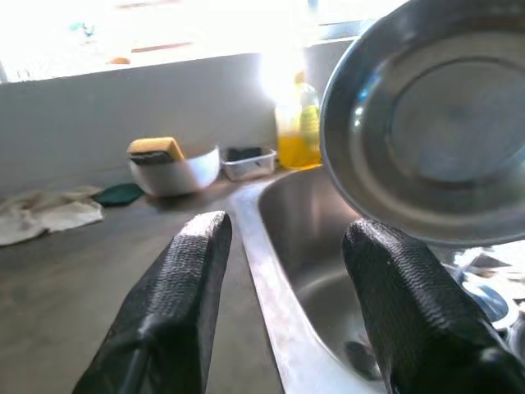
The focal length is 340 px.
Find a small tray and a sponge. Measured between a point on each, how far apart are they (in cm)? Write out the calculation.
Small tray: at (250, 160), depth ~ 53.3 cm
Sponge: at (158, 146), depth ~ 46.4 cm
Gap in the image plane ~ 12.5 cm
Depth gap = 53.3 - 46.4 = 6.9 cm
Straight-line distance = sqrt(gap in the image plane**2 + depth gap**2) = sqrt(12.5**2 + 6.9**2) = 14.3 cm
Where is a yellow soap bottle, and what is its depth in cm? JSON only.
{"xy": [299, 126], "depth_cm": 54.9}
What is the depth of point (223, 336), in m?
0.215
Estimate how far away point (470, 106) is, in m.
0.234
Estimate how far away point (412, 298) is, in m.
0.064
